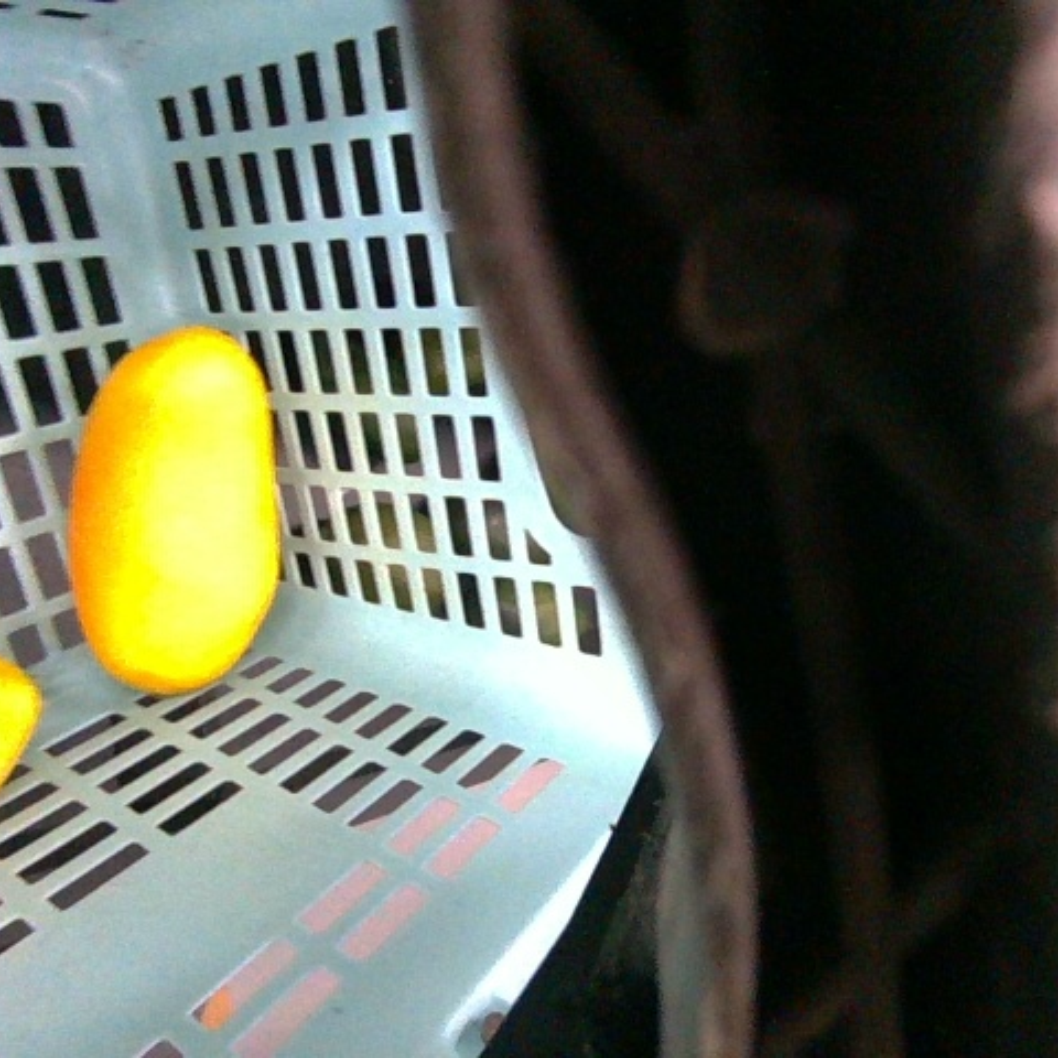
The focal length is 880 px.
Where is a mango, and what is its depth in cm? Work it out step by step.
Position in the image: (173, 510)
Edge pixels: (162, 335), (184, 691)
Apparent size = √((184 - 162)² + (691 - 335)²) = 357 px
Real size ≈ 11.6 cm
Distance = focal length · real size / apparent size = 880 · 11.6 / 357 = 28.6 cm
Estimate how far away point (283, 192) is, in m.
0.280
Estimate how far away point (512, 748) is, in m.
0.281
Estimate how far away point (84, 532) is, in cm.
26.6
